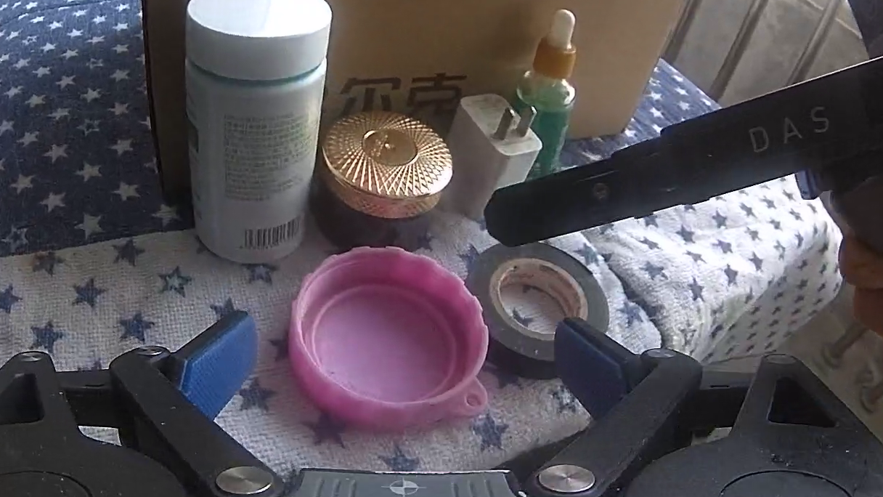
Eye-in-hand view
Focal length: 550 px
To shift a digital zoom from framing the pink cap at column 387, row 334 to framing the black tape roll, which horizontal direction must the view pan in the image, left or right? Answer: right
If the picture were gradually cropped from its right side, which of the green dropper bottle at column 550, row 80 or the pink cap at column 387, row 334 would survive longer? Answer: the pink cap
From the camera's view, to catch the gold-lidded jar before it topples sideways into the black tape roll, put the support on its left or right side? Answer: right
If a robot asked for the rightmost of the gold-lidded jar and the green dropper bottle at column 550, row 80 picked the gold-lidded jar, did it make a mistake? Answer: yes
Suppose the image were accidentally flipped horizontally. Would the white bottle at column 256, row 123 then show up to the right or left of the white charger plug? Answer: right
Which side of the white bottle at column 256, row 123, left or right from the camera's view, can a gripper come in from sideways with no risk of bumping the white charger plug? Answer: left
